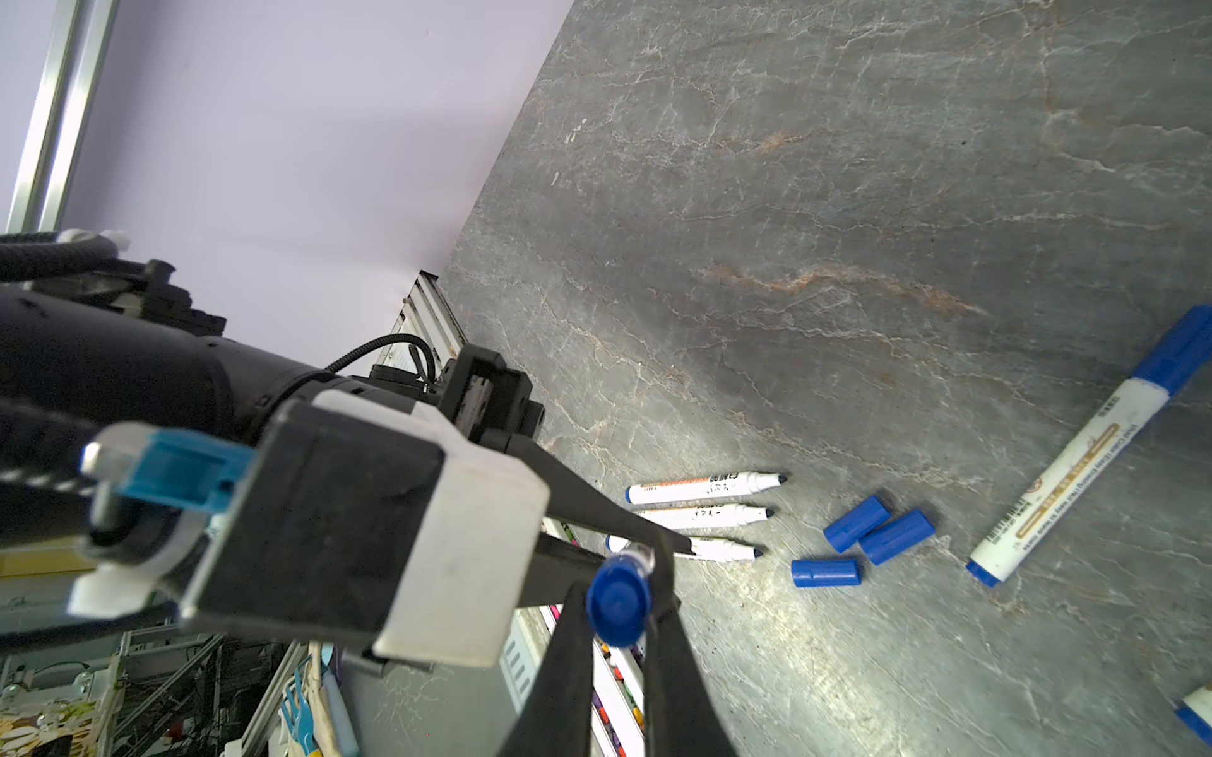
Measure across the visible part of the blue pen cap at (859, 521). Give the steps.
Real span: about 3.4 cm
Edge pixels: (830, 543), (884, 504)
Span in the image = sqrt((884 - 830)^2 + (543 - 504)^2) = 67 px
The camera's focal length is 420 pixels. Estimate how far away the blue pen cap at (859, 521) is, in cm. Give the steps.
Depth = focal length * real span / span in the image = 420 * 3.4 / 67 = 21.3 cm
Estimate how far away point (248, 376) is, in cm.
13.5
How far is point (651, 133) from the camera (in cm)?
41.8
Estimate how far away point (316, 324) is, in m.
0.675
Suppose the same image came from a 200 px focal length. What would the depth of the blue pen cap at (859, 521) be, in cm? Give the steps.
Depth = focal length * real span / span in the image = 200 * 3.4 / 67 = 10.1 cm
